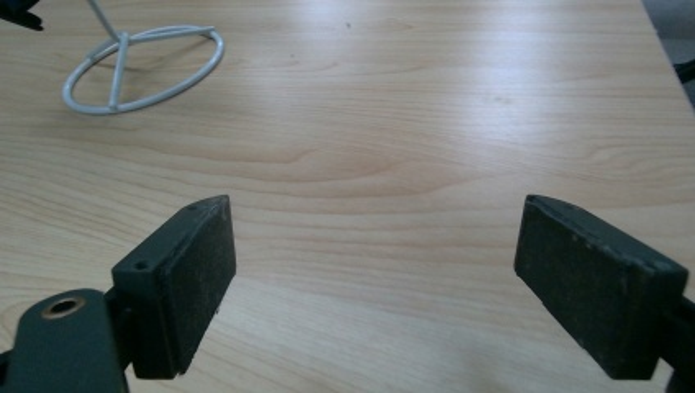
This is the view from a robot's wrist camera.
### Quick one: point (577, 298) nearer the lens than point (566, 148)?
Yes.

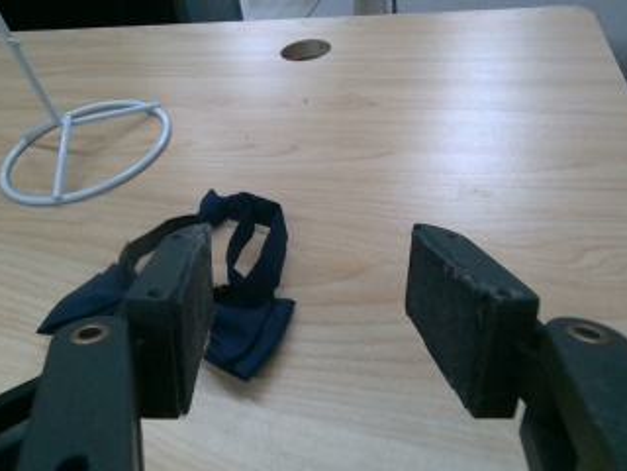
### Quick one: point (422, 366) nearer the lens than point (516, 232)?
Yes.

